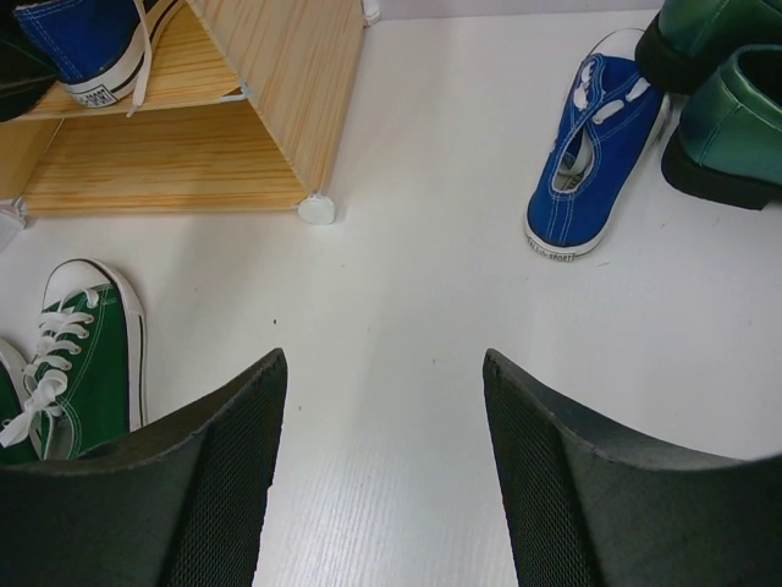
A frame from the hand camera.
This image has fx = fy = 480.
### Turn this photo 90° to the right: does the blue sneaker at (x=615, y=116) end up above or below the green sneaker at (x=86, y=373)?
Below

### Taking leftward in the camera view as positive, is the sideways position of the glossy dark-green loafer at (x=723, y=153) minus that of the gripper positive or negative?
Negative

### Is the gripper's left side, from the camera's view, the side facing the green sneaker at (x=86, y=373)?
Yes

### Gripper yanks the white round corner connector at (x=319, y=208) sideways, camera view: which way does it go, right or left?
Right

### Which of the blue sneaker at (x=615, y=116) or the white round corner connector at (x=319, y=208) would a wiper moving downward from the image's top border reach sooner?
The blue sneaker

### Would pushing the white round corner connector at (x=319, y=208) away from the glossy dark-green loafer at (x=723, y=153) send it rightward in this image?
No

